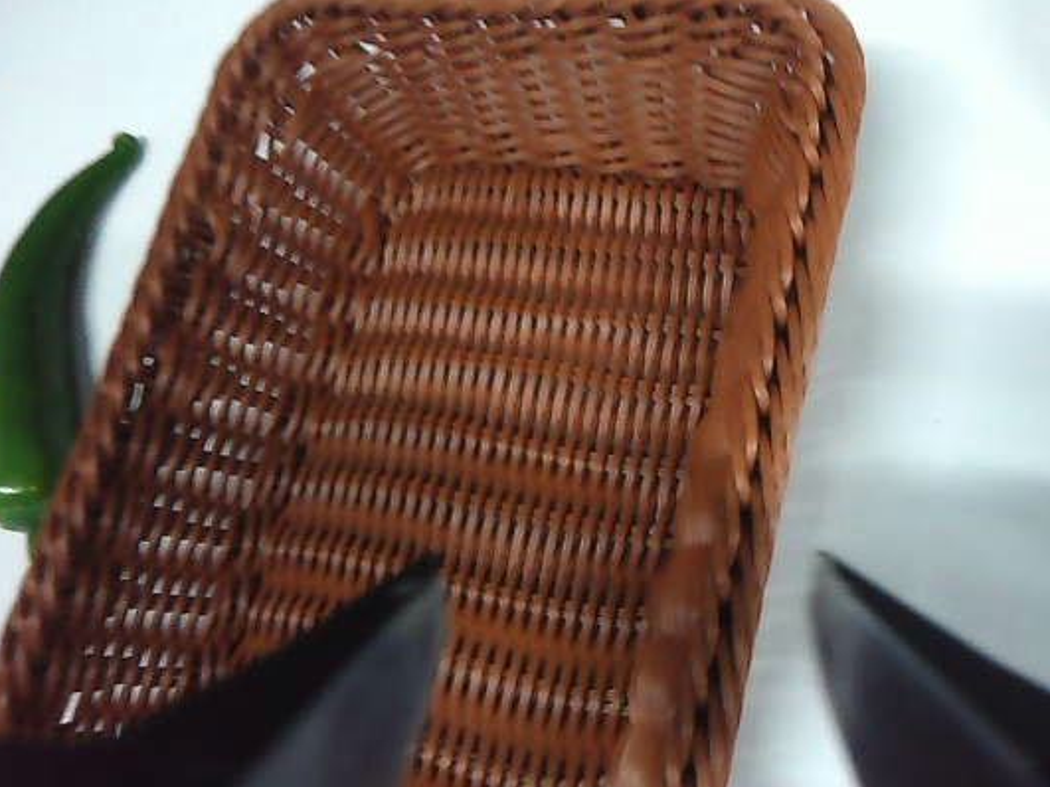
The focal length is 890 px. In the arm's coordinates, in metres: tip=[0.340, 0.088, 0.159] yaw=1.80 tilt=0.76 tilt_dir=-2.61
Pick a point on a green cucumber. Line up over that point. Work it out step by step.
Green cucumber: pixel (30, 370)
Going straight down, the gripper lands at: (714, 654)
Gap right in the picture ≈ -0.238 m
Gap up in the picture ≈ 0.098 m
Picture right, in the arm's axes = (cos(yaw), sin(yaw)) = (cos(1.80), sin(1.80)) = (-0.227, 0.974)
Picture up, in the arm's axes = (-sin(yaw), cos(yaw)) = (-0.974, -0.227)
Move = gap right * picture right + gap up * picture up = -0.238 * (-0.227, 0.974) + 0.098 * (-0.974, -0.227) = (-0.041, -0.254) m
Goal = tip + move = (0.340, 0.088) + (-0.041, -0.254) = (0.299, -0.166) m
Length of the move = sqrt((-0.041)^2 + (-0.254)^2) = 0.257 m
Lined up before moving (within 0.02 m)? 0.257 >= 0.02, so no
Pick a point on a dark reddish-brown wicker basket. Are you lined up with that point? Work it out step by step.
Dark reddish-brown wicker basket: pixel (556, 370)
Going straight down, the gripper lands at: (714, 654)
Gap right in the picture ≈ -0.055 m
Gap up in the picture ≈ 0.088 m
Picture right, in the arm's axes = (cos(yaw), sin(yaw)) = (cos(1.80), sin(1.80)) = (-0.227, 0.974)
Picture up, in the arm's axes = (-sin(yaw), cos(yaw)) = (-0.974, -0.227)
Move = gap right * picture right + gap up * picture up = -0.055 * (-0.227, 0.974) + 0.088 * (-0.974, -0.227) = (-0.073, -0.074) m
Goal = tip + move = (0.340, 0.088) + (-0.073, -0.074) = (0.267, 0.014) m
Length of the move = sqrt((-0.073)^2 + (-0.074)^2) = 0.104 m
Lined up (within 0.02 m)? 0.104 >= 0.02, so no
